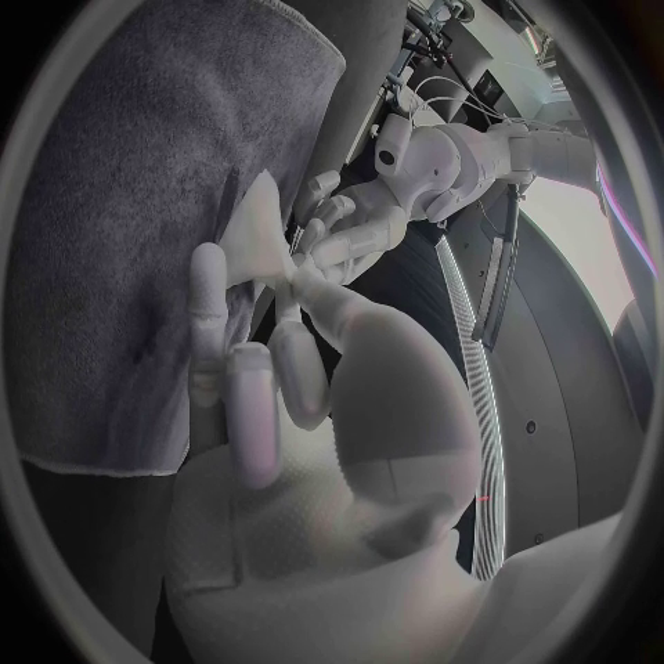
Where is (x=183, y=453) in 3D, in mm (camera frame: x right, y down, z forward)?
(-189, 128, 181)

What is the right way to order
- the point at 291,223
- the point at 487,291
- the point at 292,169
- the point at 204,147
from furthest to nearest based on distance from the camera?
the point at 487,291 > the point at 291,223 > the point at 292,169 > the point at 204,147

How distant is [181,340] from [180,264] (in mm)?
56

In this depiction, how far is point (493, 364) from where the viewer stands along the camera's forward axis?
1052 mm

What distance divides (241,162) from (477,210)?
246.1 cm

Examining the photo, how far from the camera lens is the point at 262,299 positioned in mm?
360

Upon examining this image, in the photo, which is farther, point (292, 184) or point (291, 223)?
point (291, 223)

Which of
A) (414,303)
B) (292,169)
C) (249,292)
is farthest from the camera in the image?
(414,303)

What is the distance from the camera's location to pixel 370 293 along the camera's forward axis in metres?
1.201

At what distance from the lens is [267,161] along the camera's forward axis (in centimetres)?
12.5

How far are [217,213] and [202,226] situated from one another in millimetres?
15

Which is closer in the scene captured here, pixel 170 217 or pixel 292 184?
pixel 170 217

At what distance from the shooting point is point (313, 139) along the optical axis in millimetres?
180

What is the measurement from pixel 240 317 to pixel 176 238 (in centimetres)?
17.2

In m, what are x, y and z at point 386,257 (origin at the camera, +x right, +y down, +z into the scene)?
(0.499, -0.494, 1.457)

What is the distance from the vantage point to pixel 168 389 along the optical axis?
11.7 cm

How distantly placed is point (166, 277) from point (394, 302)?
4.332 ft

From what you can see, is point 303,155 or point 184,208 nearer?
point 184,208

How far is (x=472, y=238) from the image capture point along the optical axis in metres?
1.524

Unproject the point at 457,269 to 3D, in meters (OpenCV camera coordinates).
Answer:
(1.371, -0.531, 1.633)

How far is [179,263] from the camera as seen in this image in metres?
0.087

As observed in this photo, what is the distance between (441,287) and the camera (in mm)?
1648

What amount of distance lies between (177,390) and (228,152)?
158mm
